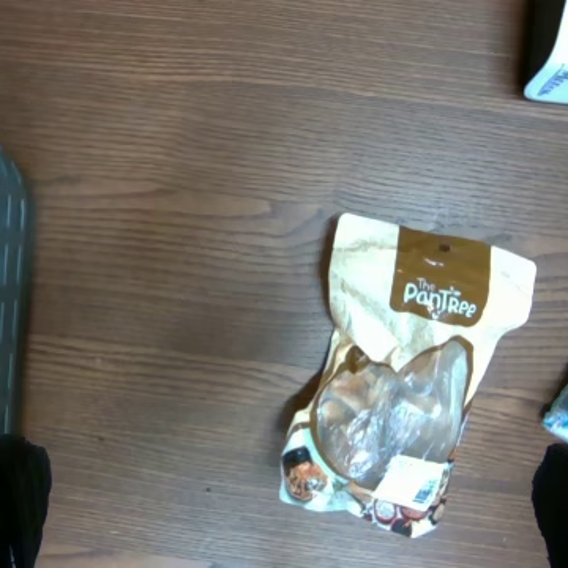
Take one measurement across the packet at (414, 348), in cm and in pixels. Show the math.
True span ≈ 21.2 cm
Edges: (372, 522), (441, 237)
Apparent span = √((441 − 372)² + (522 − 237)²) = 293 px
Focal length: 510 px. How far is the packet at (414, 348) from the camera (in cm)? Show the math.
Distance from the camera = focal length × true span / apparent span = 510 × 21.2 / 293 = 36.9 cm
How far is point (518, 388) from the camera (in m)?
0.40
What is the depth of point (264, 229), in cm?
39.4
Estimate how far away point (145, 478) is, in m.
0.40
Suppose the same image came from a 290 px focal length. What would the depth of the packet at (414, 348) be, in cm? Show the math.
Distance from the camera = focal length × true span / apparent span = 290 × 21.2 / 293 = 21.0 cm
